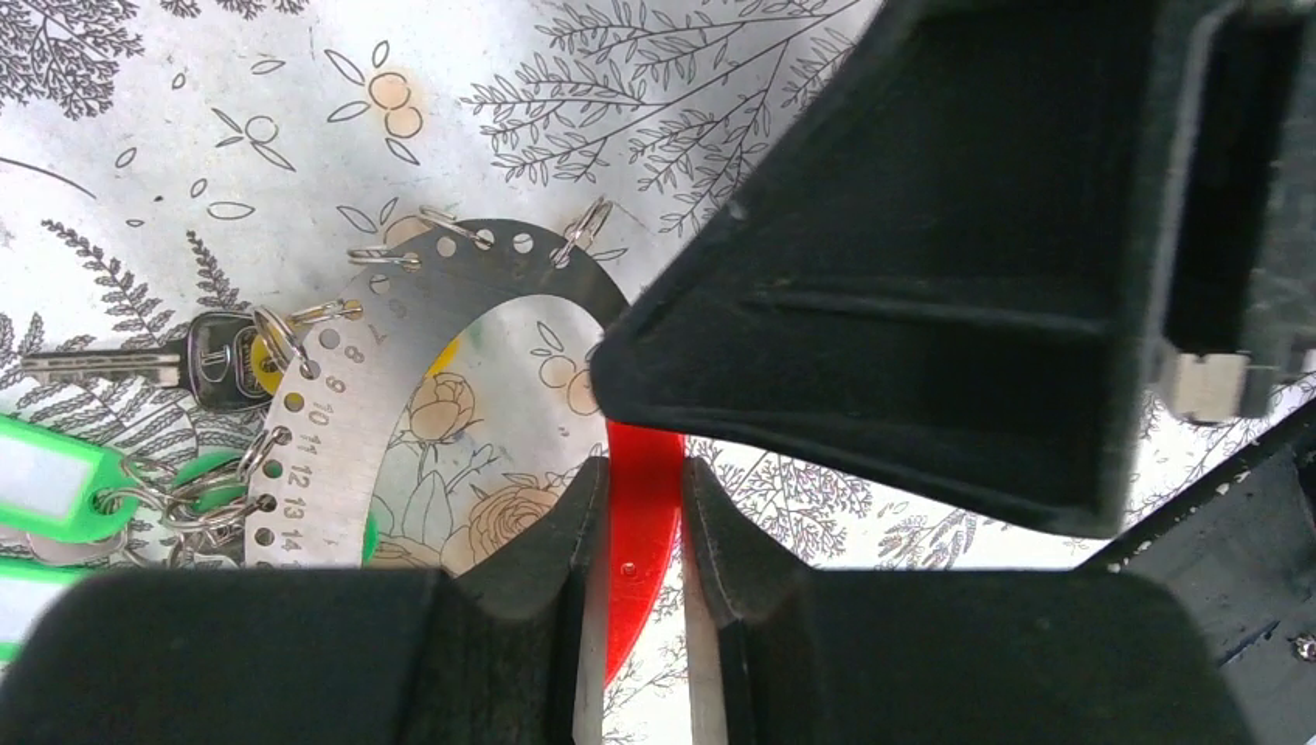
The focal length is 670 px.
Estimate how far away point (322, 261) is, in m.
0.165
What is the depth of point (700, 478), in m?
0.126
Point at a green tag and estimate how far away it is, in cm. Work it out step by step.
Position in the image: (56, 469)
Edges: (45, 536), (75, 440)
Apparent size = sqrt((75 - 45)^2 + (536 - 440)^2) = 101 px
Real size ≈ 2.3 cm
Depth = focal length * real size / apparent size = 670 * 2.3 / 101 = 15.3 cm
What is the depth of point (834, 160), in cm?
8.7
